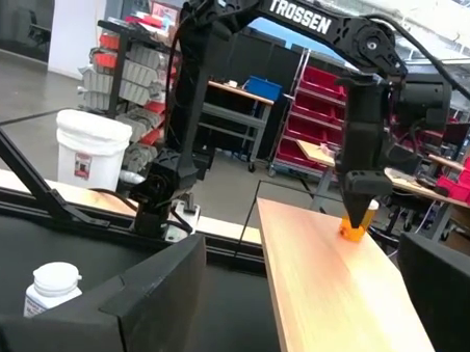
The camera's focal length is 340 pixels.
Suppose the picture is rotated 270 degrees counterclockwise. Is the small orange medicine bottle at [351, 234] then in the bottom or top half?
bottom

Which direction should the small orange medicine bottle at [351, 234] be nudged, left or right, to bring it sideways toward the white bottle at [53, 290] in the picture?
left

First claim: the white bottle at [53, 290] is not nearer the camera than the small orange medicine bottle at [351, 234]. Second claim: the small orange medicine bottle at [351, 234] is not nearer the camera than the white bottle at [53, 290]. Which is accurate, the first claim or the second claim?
the second claim

